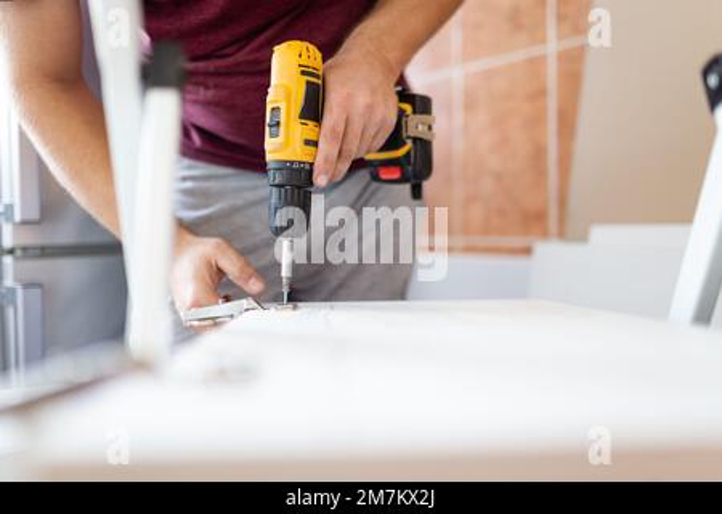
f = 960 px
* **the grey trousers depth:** 1.180 meters
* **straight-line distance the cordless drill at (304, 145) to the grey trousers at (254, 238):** 0.287 meters
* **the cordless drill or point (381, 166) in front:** the cordless drill
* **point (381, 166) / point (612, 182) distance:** 0.662 meters
